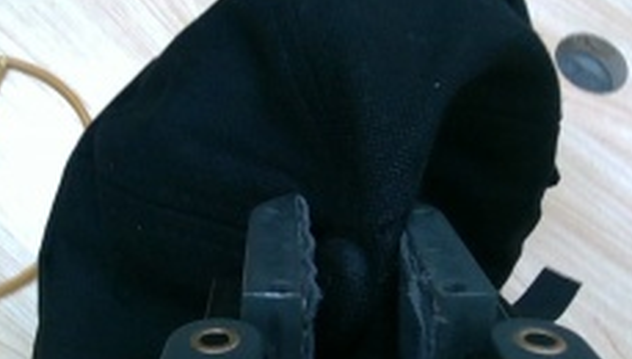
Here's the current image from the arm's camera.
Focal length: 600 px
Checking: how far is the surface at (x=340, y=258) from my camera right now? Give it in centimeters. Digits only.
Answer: 10.3
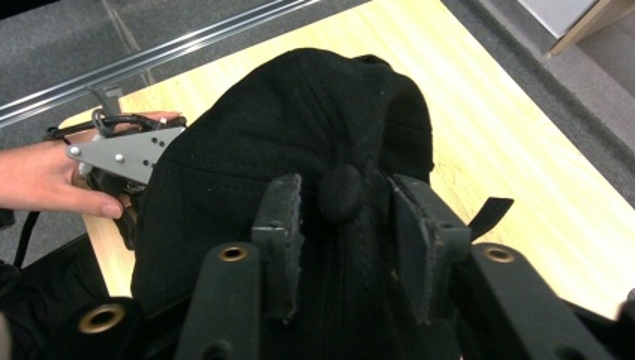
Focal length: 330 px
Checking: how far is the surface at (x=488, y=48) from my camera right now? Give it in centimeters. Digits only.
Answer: 131.8
